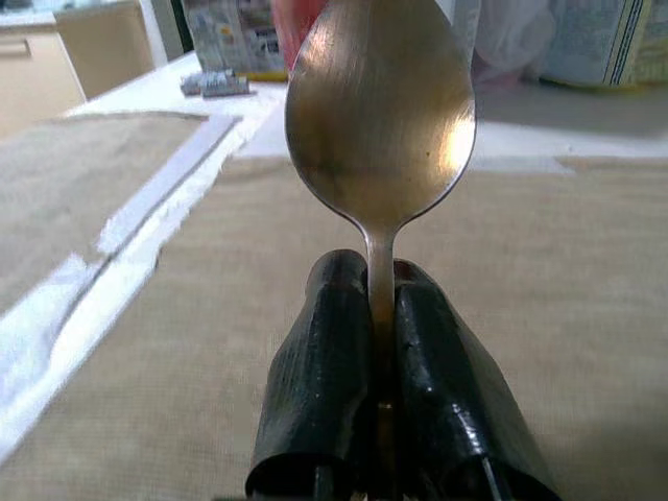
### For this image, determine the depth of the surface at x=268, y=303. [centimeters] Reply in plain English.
The range from the camera to the surface at x=268, y=303 is 14.6 centimetres.

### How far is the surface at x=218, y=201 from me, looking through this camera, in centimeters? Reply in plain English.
Along the camera's viewing axis, the surface at x=218, y=201 is 21.1 centimetres out.

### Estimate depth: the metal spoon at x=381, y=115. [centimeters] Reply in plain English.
The estimated depth of the metal spoon at x=381, y=115 from the camera is 10.2 centimetres.

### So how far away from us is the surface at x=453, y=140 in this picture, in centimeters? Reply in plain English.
From the viewpoint of this photo, the surface at x=453, y=140 is 10.2 centimetres away.

